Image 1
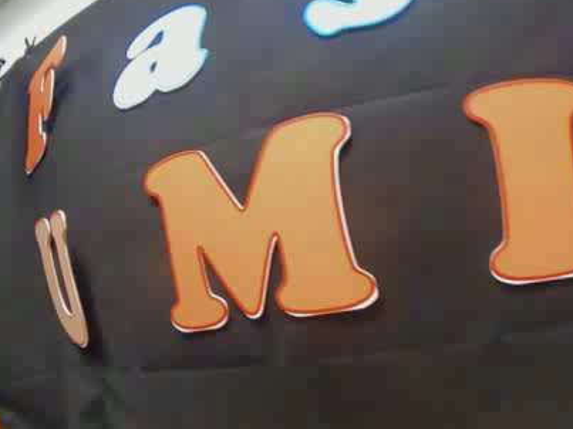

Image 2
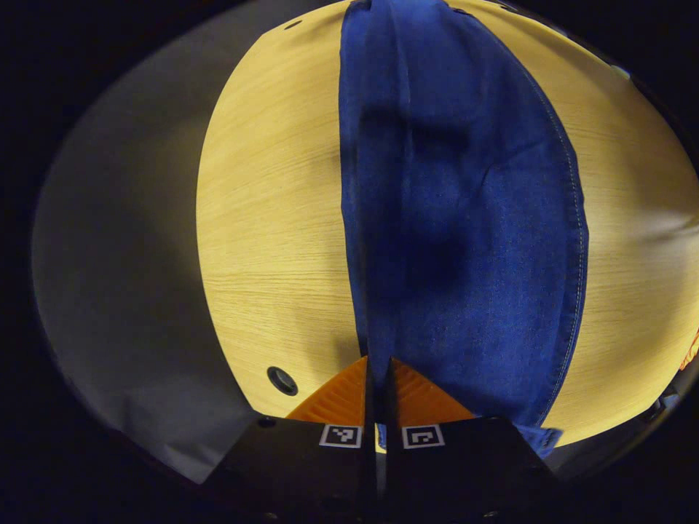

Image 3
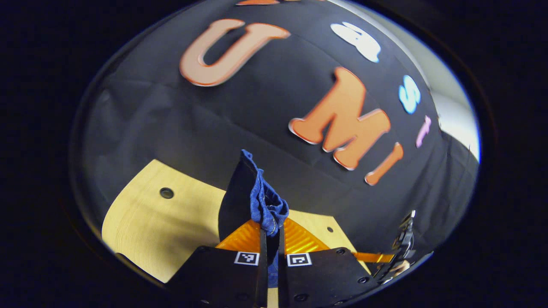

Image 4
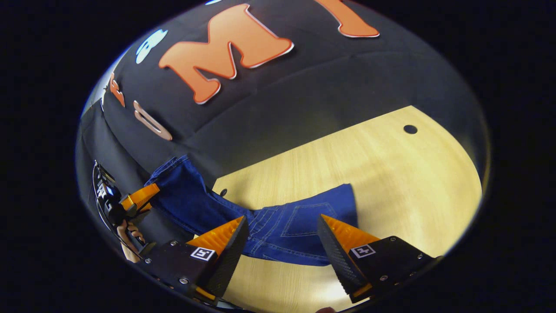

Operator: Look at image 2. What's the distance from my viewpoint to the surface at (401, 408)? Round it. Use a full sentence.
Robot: The depth of the surface at (401, 408) is 8 cm.
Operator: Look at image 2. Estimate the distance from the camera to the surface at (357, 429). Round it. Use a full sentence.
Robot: From the look of it, the surface at (357, 429) is 6 cm from the camera.
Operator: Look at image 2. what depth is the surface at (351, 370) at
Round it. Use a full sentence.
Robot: The surface at (351, 370) is at a depth of 13 cm.
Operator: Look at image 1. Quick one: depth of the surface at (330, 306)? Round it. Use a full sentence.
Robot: The estimated depth of the surface at (330, 306) from the camera is 63 cm.
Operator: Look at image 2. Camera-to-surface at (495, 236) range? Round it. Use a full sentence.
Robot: The surface at (495, 236) appears at a camera distance of 14 cm.
